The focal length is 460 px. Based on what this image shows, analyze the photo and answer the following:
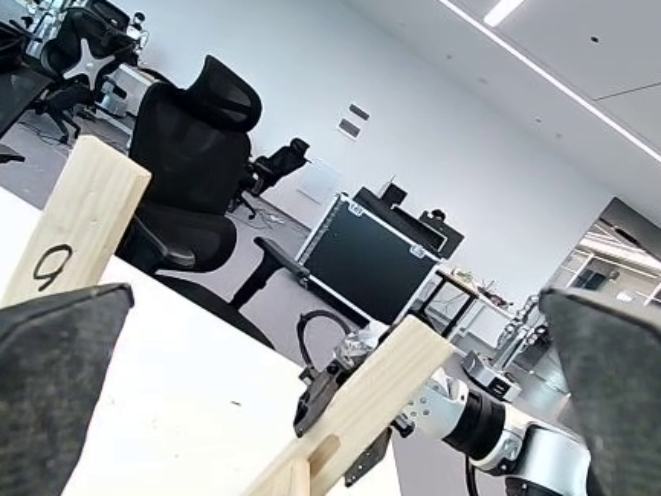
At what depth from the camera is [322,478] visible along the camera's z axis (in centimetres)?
27.9

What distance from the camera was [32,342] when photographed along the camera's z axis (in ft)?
0.210

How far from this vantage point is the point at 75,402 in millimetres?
77

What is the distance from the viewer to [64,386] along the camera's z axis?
7.4cm

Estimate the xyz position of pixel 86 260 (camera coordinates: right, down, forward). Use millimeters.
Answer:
(-113, 6, 212)

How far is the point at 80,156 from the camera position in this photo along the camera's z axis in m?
0.214

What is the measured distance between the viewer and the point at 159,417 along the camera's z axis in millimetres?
450

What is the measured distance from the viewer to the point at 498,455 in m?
0.406

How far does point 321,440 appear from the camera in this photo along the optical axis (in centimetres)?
28.7

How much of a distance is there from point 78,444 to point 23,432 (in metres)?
0.018

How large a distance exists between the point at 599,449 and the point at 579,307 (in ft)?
0.077

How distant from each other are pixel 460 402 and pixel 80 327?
38.1cm

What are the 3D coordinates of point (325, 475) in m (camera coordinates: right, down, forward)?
(-0.003, 0.138, 0.278)

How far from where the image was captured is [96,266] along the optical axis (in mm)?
214

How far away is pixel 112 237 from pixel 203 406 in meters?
0.347

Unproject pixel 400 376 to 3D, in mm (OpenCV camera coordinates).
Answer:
(43, 79, 283)
